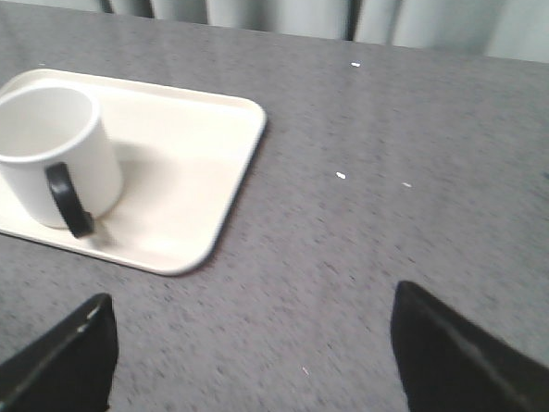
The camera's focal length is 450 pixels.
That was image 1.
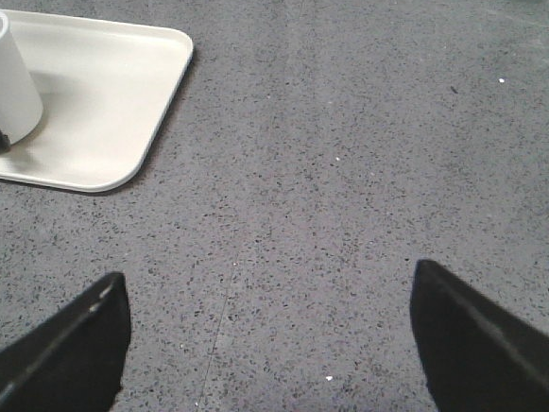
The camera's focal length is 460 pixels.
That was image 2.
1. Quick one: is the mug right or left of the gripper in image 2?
Left.
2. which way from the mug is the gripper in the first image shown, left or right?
Right.
